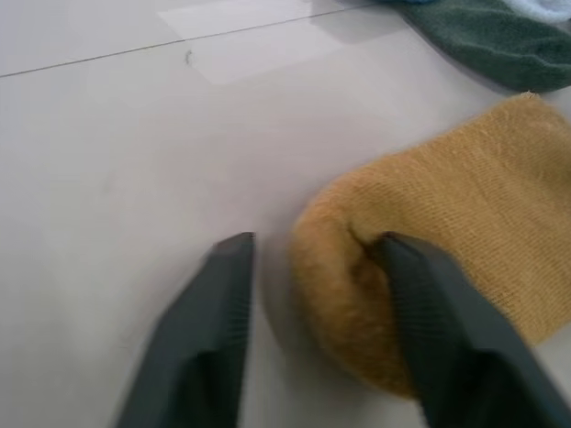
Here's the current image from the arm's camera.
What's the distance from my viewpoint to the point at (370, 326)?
8.8 centimeters
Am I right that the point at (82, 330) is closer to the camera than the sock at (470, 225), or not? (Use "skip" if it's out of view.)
yes
